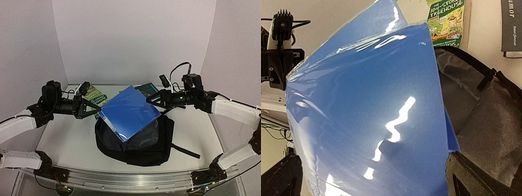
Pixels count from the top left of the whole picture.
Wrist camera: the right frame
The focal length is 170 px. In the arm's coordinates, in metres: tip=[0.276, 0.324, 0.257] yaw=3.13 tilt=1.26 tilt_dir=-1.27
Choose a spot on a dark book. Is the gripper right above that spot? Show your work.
Dark book: at (520, 20)
Where the gripper would land: (476, 170)
Error right in the image ≈ 0.196 m
Error up in the image ≈ 0.225 m
Image right, in the arm's axes = (cos(yaw), sin(yaw)) = (cos(3.13), sin(3.13)) = (-1.000, 0.012)
Image up, in the arm's axes = (-sin(yaw), cos(yaw)) = (-0.012, -1.000)
Move = error right · image right + error up · image up = 0.196 · (-1.000, 0.012) + 0.225 · (-0.012, -1.000) = (-0.199, -0.223) m
New position = tip + move = (0.276, 0.324) + (-0.199, -0.223) = (0.077, 0.101) m
Length of the move = √((-0.199)² + (-0.223)²) = 0.299 m
Lined up (within 0.02 m)? 0.299 ≥ 0.02, so no
